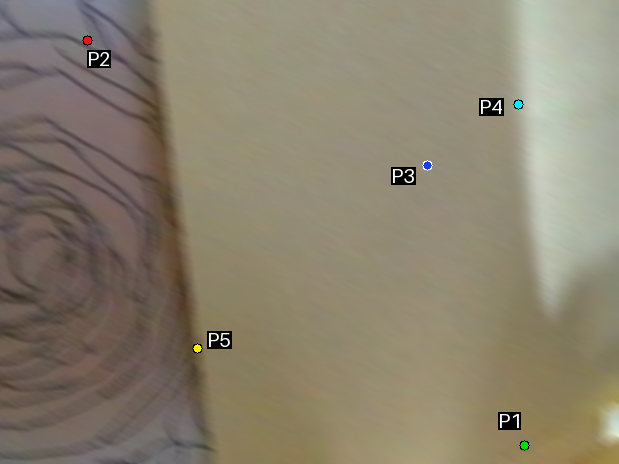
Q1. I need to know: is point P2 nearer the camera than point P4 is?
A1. yes

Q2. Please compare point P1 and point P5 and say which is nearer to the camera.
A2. point P5

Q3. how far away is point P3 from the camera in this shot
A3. 93 millimetres

